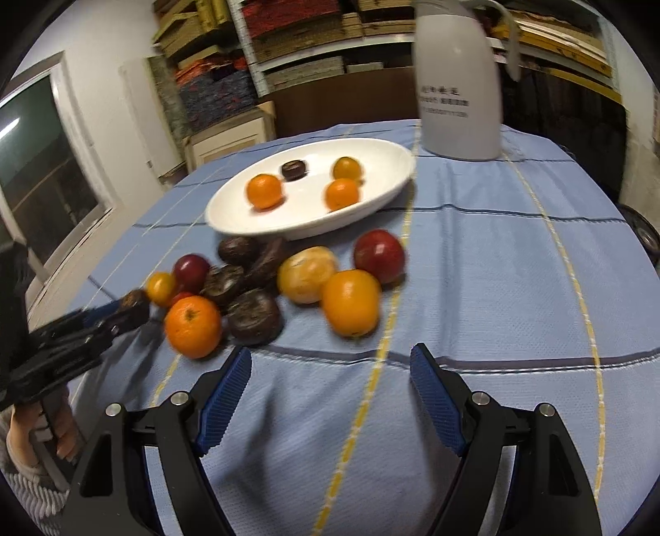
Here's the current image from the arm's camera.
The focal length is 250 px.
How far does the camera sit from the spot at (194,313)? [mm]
154
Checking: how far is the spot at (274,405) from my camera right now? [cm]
13.5
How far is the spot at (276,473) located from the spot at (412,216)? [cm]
23.7
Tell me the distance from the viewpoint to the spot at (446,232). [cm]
20.5
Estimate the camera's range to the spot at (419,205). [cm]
24.6
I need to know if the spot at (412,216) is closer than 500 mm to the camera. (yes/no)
yes
